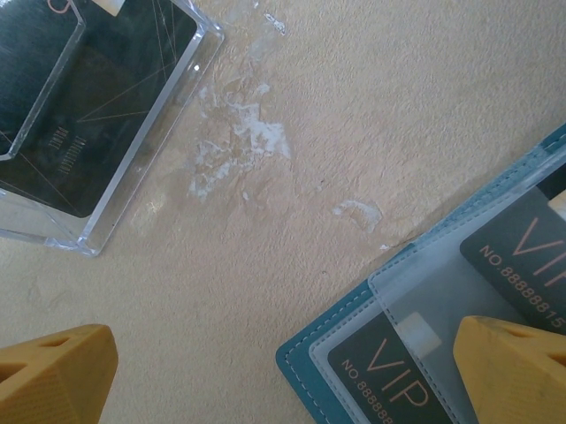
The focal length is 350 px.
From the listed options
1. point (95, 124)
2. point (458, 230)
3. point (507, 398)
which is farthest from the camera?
point (95, 124)

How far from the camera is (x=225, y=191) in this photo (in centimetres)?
12.7

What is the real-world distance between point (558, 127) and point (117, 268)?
15.8 cm

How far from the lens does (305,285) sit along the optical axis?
0.376 feet

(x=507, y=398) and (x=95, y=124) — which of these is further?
(x=95, y=124)

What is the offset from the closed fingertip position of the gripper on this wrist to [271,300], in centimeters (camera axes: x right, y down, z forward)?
(-0.4, -0.3, 2.4)

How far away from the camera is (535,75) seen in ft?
0.329

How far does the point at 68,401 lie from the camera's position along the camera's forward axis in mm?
76

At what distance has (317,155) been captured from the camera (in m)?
0.118

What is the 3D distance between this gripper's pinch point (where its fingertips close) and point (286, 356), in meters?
0.022

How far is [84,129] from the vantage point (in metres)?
0.119

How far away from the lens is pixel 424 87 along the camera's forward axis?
110 mm

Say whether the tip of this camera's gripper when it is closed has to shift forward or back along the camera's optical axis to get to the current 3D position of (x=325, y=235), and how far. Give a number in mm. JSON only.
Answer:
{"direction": "forward", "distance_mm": 21}

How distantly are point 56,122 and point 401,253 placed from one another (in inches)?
4.67

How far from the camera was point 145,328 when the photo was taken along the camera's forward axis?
13.2 centimetres

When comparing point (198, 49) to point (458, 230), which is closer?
point (458, 230)

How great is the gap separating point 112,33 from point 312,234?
0.093m

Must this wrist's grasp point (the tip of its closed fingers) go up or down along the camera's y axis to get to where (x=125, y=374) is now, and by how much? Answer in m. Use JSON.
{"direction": "down", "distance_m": 0.030}

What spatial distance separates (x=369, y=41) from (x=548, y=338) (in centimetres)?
9.9

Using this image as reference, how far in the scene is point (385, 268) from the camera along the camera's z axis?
0.343ft

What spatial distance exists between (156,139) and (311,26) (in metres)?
0.073

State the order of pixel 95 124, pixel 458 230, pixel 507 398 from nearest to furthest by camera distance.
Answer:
pixel 507 398
pixel 458 230
pixel 95 124

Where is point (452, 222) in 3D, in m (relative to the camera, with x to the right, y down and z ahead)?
(0.050, 0.004, 0.100)

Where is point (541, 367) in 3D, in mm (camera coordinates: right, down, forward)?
(49, 30, 64)

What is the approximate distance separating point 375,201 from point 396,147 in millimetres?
19

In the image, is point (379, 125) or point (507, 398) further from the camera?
point (379, 125)

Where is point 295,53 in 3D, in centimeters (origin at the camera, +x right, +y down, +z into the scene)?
(0.6, -5.7, 12.5)
